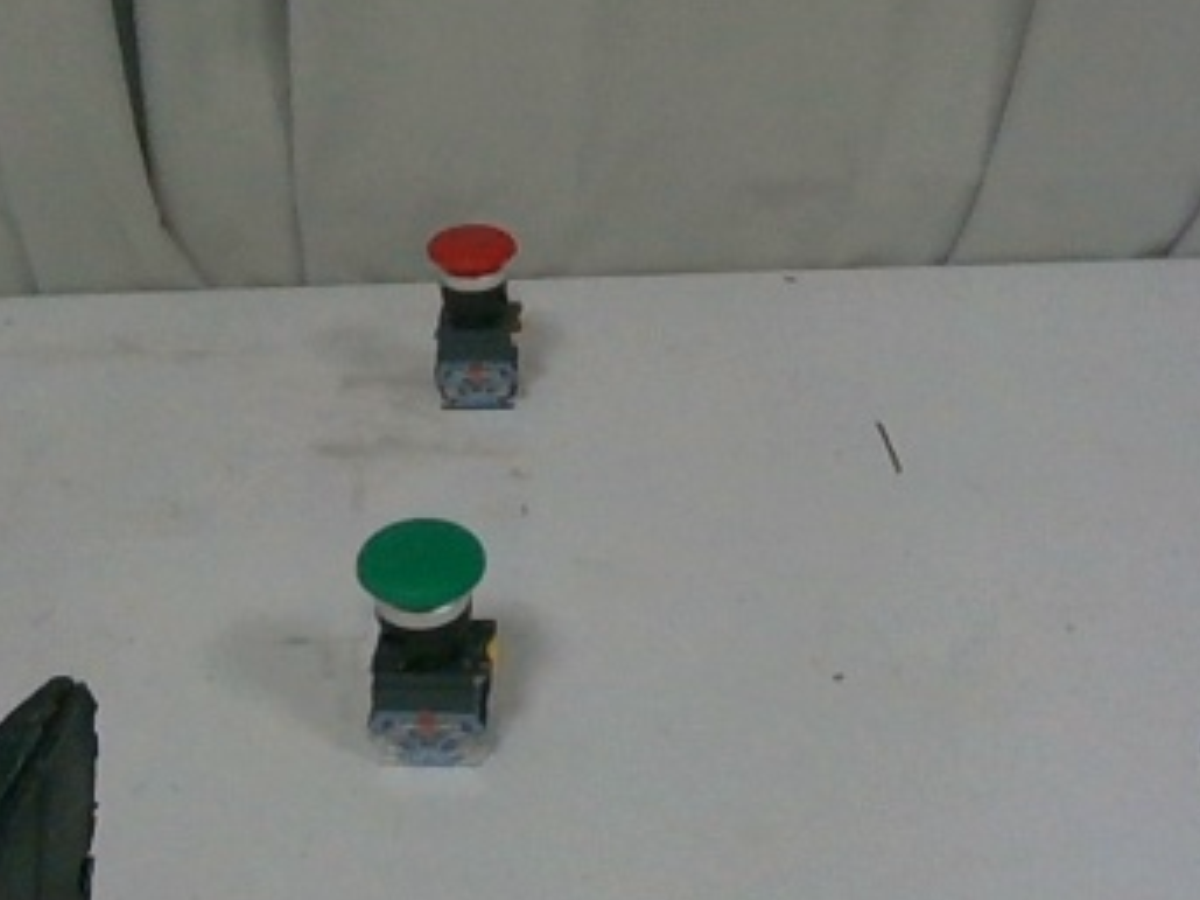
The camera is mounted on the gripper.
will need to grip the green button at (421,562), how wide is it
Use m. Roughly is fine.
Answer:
0.04 metres, roughly.
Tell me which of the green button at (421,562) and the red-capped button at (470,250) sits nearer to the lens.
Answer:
Closer: the green button
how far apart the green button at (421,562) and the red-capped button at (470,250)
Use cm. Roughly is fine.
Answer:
Just about 21 centimetres.
